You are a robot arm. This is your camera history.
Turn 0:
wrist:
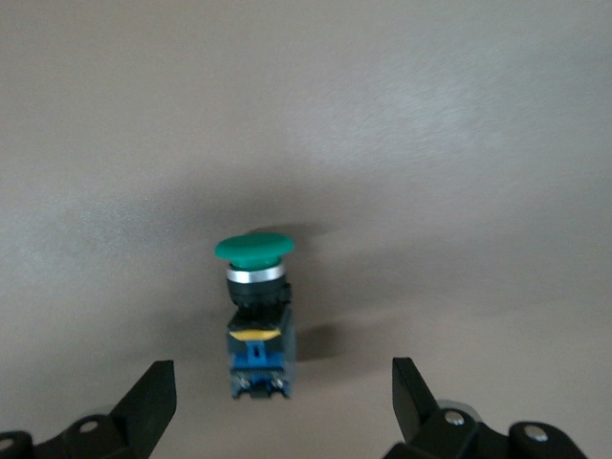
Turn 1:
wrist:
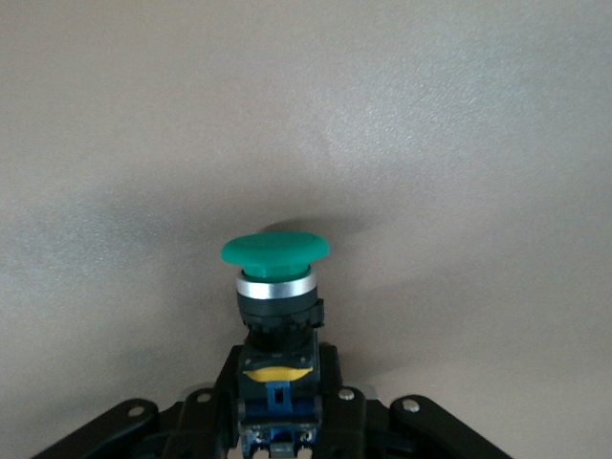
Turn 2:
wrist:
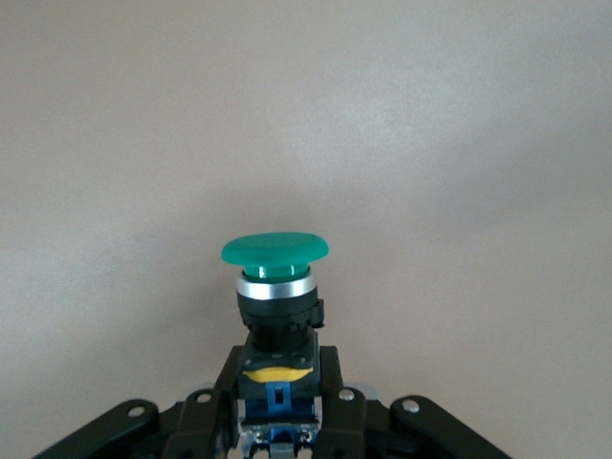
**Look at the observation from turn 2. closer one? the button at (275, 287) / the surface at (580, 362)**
The button at (275, 287)

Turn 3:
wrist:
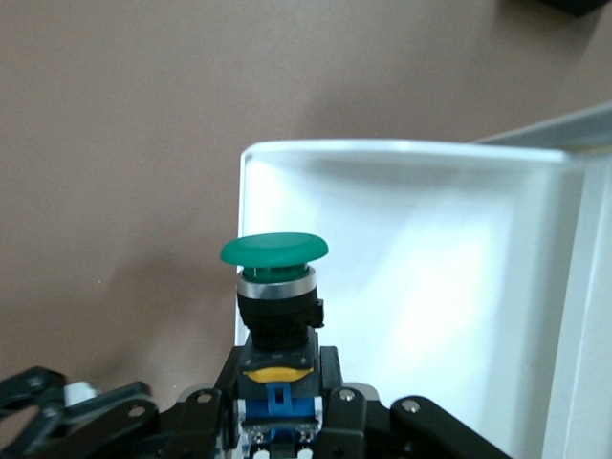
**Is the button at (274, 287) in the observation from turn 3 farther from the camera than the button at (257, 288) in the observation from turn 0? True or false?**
False

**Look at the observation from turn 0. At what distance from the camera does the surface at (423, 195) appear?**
19.4 centimetres

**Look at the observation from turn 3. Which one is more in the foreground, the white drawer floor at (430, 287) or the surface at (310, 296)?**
The surface at (310, 296)

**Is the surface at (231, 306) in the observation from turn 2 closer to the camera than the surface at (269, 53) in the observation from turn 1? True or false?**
False

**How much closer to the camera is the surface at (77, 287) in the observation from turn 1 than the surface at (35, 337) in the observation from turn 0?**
6.3 centimetres

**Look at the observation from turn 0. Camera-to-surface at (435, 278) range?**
20.1 centimetres

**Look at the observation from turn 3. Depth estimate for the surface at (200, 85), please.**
28.5 centimetres

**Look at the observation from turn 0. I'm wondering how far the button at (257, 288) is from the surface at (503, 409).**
15.9 centimetres

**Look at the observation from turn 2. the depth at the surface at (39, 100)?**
31.4 centimetres

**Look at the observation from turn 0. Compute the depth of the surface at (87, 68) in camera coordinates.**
19.3 centimetres

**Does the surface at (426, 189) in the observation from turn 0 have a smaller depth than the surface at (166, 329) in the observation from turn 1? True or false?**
False

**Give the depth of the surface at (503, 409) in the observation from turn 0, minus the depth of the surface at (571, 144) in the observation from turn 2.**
-10.2 centimetres

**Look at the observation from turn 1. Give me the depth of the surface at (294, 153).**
14.9 centimetres

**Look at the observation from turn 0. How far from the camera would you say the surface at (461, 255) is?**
19.8 centimetres

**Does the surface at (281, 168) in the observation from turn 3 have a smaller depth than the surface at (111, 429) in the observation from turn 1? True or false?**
False

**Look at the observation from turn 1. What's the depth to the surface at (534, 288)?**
15.6 centimetres

